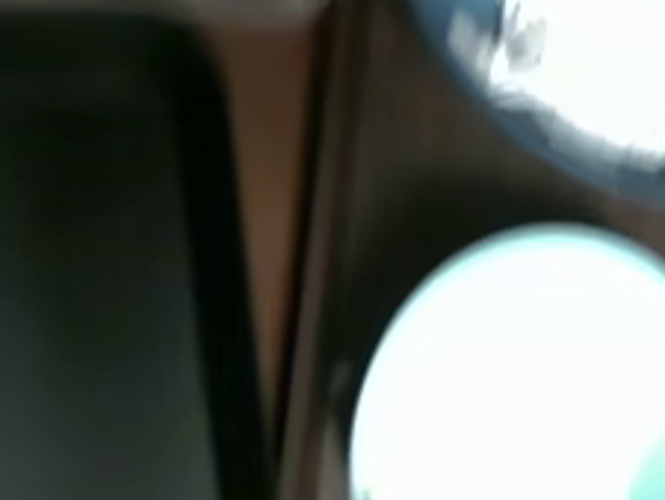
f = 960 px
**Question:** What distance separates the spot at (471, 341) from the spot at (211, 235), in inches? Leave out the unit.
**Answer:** 3.5

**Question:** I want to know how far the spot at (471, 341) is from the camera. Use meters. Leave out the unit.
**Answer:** 0.299

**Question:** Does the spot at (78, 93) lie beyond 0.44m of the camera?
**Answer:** no

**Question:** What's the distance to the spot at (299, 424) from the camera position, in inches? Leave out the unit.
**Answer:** 11.3

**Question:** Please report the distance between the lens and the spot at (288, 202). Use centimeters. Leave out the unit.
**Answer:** 29.8

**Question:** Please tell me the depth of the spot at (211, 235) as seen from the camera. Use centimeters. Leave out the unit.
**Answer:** 27.0

